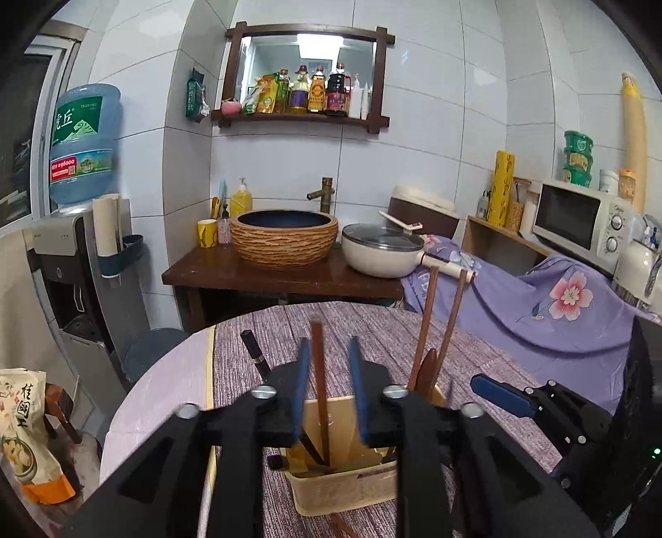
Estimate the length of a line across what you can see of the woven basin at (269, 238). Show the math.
Actual span: about 33.2 cm
Edge pixels: (232, 238), (334, 240)
Span in the image = sqrt((334 - 232)^2 + (240 - 238)^2) = 102 px
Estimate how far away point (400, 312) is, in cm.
61.3
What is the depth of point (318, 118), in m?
0.86
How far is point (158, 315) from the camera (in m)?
0.83
